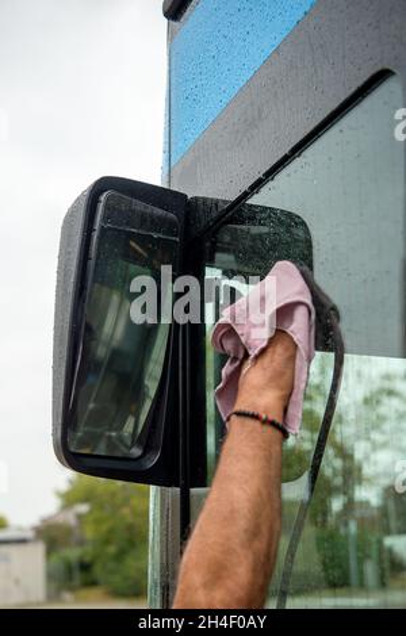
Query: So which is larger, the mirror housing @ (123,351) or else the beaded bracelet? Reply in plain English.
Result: In reality, between the mirror housing @ (123,351) and the beaded bracelet, the bigger object is the mirror housing.
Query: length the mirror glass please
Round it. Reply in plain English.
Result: The longest visible dimension of the mirror glass is 1ft.
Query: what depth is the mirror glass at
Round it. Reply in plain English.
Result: Measured from the camera, the mirror glass is 5ft away.
